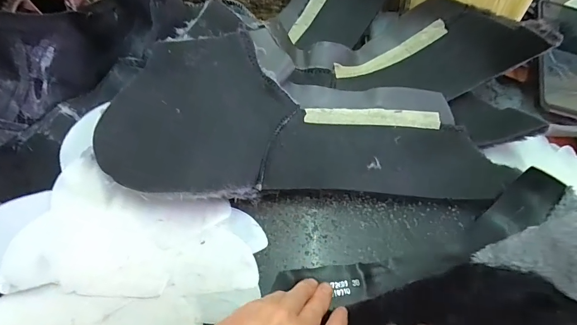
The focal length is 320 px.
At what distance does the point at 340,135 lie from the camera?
0.338 meters

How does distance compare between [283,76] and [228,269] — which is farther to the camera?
[283,76]

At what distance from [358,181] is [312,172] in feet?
0.155

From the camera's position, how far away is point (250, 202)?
0.331 metres

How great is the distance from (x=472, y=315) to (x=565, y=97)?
1.151 feet

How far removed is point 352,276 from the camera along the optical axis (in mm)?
294

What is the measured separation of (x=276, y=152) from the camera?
329mm

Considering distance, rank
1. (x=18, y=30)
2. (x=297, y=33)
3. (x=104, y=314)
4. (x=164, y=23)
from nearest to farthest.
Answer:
1. (x=104, y=314)
2. (x=18, y=30)
3. (x=164, y=23)
4. (x=297, y=33)

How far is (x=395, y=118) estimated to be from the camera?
0.351 m

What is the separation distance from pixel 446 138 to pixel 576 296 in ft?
0.640

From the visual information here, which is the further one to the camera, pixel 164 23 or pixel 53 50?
pixel 164 23

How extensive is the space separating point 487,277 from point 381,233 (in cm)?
10.1

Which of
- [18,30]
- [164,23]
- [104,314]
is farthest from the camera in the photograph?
[164,23]

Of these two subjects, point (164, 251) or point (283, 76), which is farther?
point (283, 76)

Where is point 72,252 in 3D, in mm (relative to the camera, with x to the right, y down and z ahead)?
(-189, 79, 281)

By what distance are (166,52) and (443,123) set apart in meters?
0.318

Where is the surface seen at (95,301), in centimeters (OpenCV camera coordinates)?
(-16.4, 11.8, 27.3)

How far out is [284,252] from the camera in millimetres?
307

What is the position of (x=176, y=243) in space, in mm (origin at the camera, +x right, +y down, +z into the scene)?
(-105, 76, 302)

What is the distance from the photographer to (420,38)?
0.407m

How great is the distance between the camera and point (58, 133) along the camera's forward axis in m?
0.331

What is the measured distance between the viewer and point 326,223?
0.324 meters

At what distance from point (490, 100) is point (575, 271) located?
0.934 ft
